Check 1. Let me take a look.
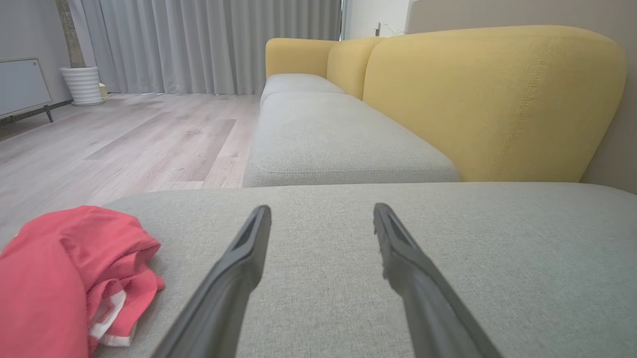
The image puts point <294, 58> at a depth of 2.69 m.
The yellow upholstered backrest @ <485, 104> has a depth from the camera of 0.66 m.
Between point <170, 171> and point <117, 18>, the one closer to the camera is point <170, 171>.
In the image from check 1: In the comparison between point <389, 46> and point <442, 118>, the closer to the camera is point <442, 118>.
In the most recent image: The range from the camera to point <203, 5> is 3.13 m.
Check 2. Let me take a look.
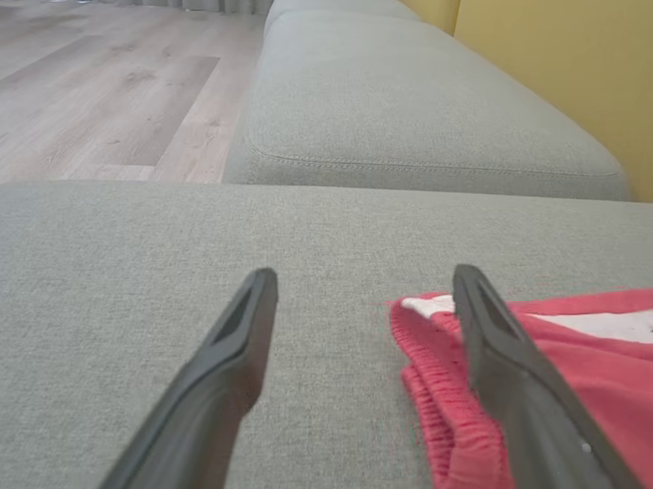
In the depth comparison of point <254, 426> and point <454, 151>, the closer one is point <254, 426>.
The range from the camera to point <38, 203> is 0.36 m.
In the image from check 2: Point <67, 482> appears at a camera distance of 0.18 m.
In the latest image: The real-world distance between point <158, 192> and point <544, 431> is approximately 0.37 m.
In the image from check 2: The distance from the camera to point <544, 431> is 0.06 m.
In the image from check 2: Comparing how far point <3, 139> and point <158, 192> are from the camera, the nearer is point <158, 192>.
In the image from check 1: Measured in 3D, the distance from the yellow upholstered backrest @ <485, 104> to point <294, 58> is 2.38 m.
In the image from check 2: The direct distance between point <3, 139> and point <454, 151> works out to 1.31 m.
